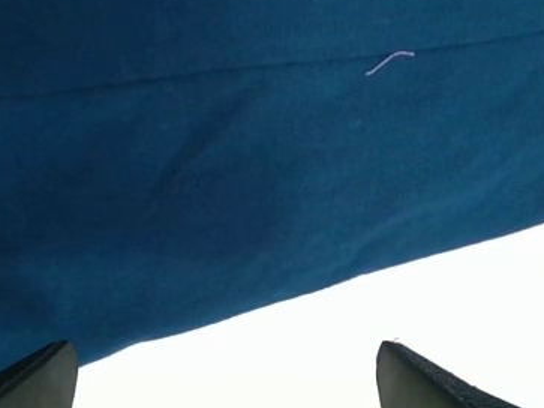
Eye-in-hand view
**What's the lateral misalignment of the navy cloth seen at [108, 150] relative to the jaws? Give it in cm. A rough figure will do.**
Left 3 cm.

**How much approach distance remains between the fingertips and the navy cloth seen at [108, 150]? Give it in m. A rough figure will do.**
0.03 m.

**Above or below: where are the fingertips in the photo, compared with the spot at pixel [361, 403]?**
Above.

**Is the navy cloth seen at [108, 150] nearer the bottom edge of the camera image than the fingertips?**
No.

